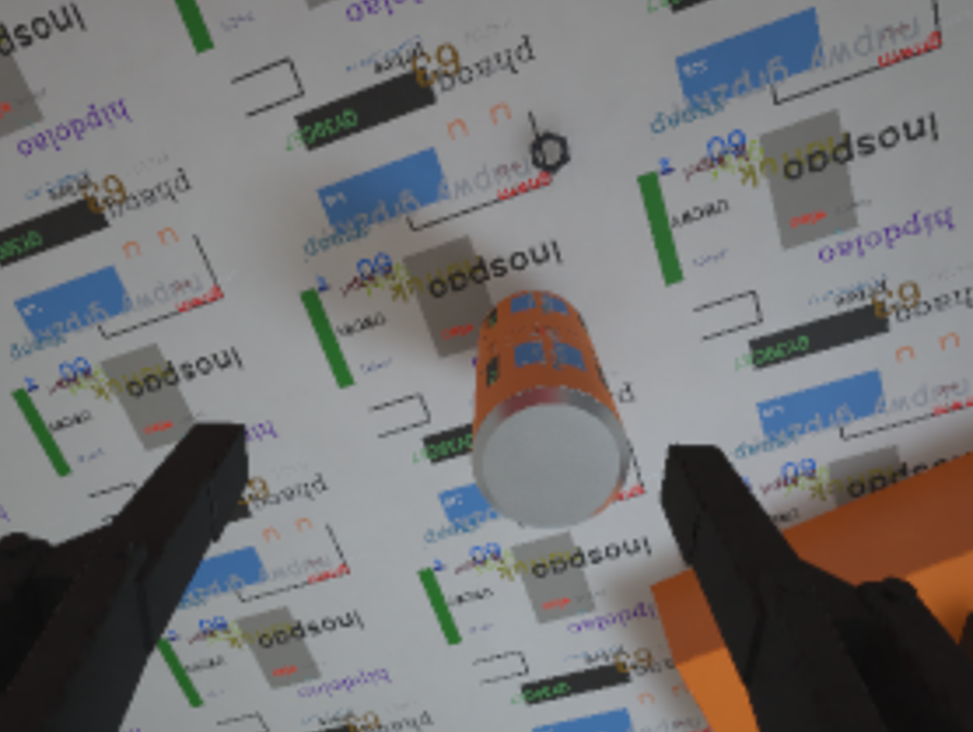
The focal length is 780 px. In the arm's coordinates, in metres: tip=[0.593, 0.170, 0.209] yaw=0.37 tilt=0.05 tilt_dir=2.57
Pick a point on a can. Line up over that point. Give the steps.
Can: at (544, 415)
Going straight down, the gripper lands at: (477, 245)
Gap right in the image ≈ 0.026 m
Gap up in the image ≈ -0.028 m
Image right, in the arm's axes = (cos(yaw), sin(yaw)) = (cos(0.37), sin(0.37)) = (0.932, 0.362)
Image up, in the arm's axes = (-sin(yaw), cos(yaw)) = (-0.362, 0.932)
Move = gap right × image right + gap up × image up = 0.026 × (0.932, 0.362) + (-0.028) × (-0.362, 0.932) = (0.034, -0.017) m
Goal = tip + move = (0.593, 0.170) + (0.034, -0.017) = (0.627, 0.153) m
Length of the move = √(0.034² + (-0.017)²) = 0.038 m
Lined up already (within 0.02 m)? 0.038 ≥ 0.02, so no
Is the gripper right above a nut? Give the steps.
Nut: at (554, 166)
Going straight down, the gripper lands at: (477, 245)
Gap right in the image ≈ 0.033 m
Gap up in the image ≈ 0.038 m
Image right, in the arm's axes = (cos(yaw), sin(yaw)) = (cos(0.37), sin(0.37)) = (0.932, 0.362)
Image up, in the arm's axes = (-sin(yaw), cos(yaw)) = (-0.362, 0.932)
Move = gap right × image right + gap up × image up = 0.033 × (0.932, 0.362) + 0.038 × (-0.362, 0.932) = (0.017, 0.047) m
Goal = tip + move = (0.593, 0.170) + (0.017, 0.047) = (0.610, 0.217) m
Length of the move = √(0.017² + 0.047²) = 0.050 m
Lined up (within 0.02 m)? 0.050 ≥ 0.02, so no
